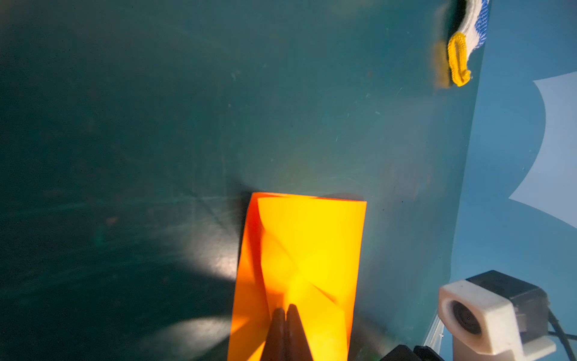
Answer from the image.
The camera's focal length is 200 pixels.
1. i need the depth for the spot at 231,124
I need it in meters. Use a full sentence.
The depth of the spot at 231,124 is 0.067 metres.
2. I want to know how far the spot at 330,319 is from the camera. I need it in meters. Use a full sentence.
From the look of it, the spot at 330,319 is 0.123 metres from the camera.
3. Any idea how far the spot at 180,252 is from the spot at 231,124 (meters)? Use a full sentence.
The vector from the spot at 180,252 to the spot at 231,124 has a length of 0.041 metres.
4. does the spot at 450,133 sit closer to the lens than the spot at 495,197 does
yes
5. Need the camera-distance difference: the spot at 496,155 minus the spot at 180,252. I need it in meters. Use a full sentence.
Subtracting the depth of the spot at 180,252 from that of the spot at 496,155 gives 0.349 metres.
6. At what distance from the camera does the spot at 420,118 appear (meters)? Use a full sentence.
The z-distance from the camera to the spot at 420,118 is 0.188 metres.
